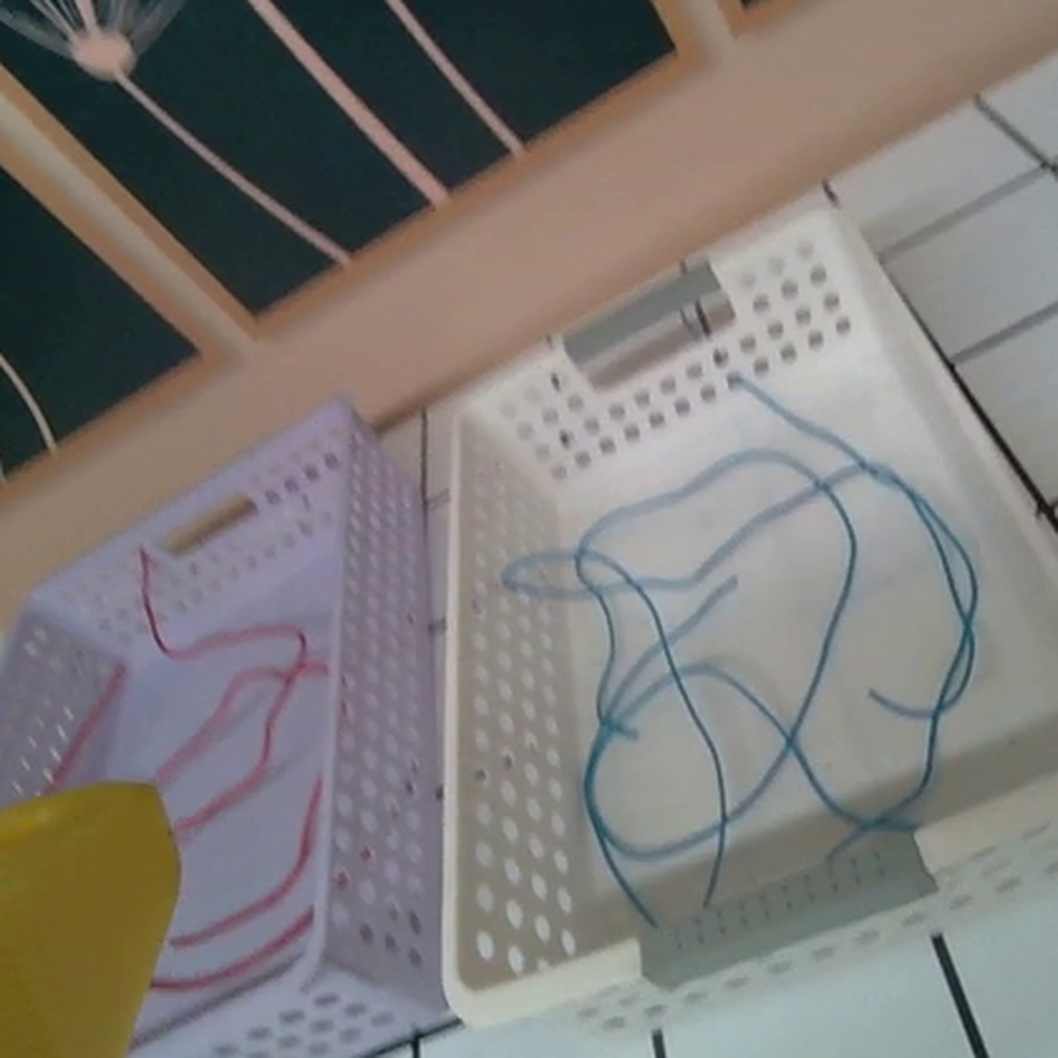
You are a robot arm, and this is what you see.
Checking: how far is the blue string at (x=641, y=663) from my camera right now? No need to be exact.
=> Roughly 43 centimetres
